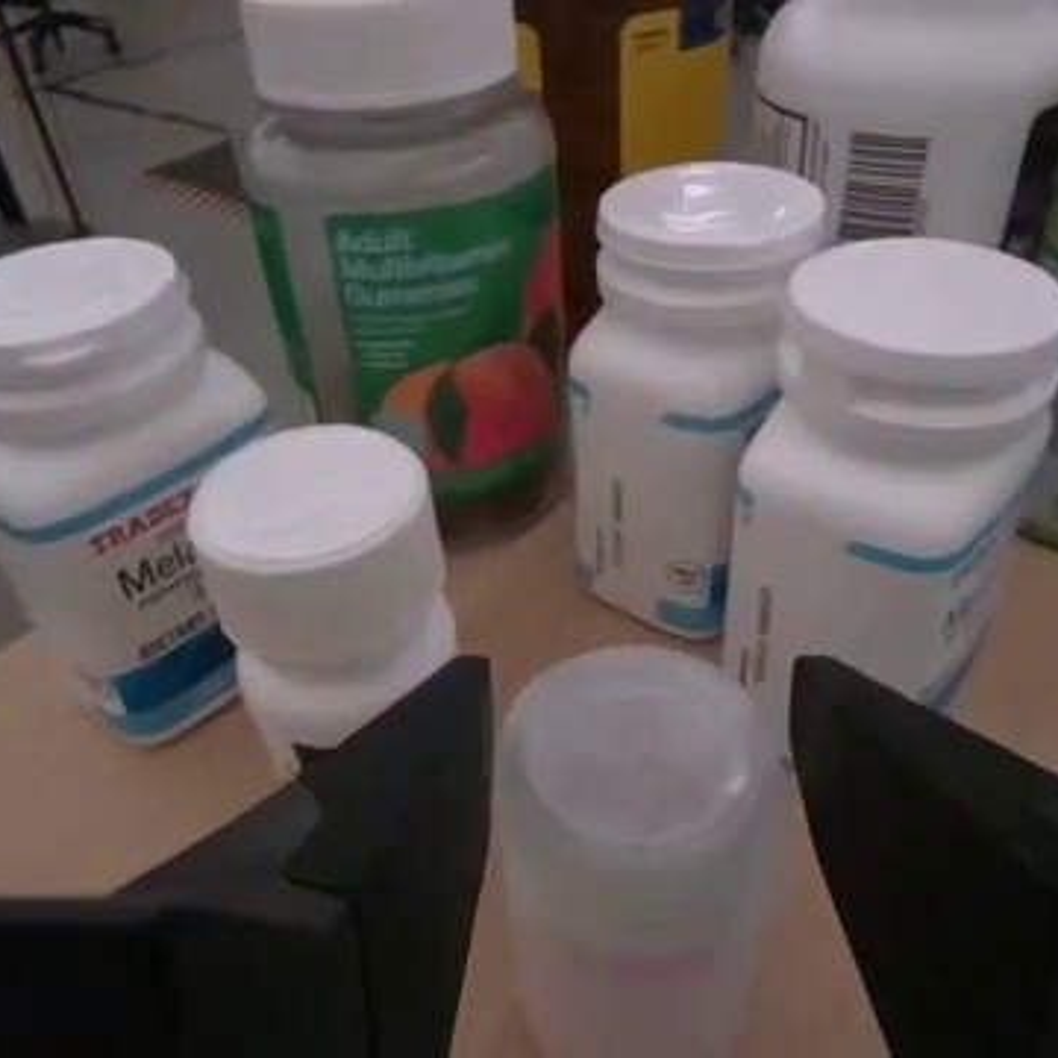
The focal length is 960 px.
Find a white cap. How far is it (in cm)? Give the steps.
Location: (345, 54)
Endpoints: (248, 55), (515, 55)
Apparent size = 515 - 248 = 267 px
Actual size ≈ 4.7 cm
Depth = focal length * actual size / apparent size = 960 * 4.7 / 267 = 16.9 cm
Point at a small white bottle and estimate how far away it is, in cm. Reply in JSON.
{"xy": [709, 224], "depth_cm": 15.7}
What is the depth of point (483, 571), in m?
0.214
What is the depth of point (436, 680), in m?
0.099
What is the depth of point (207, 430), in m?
0.154
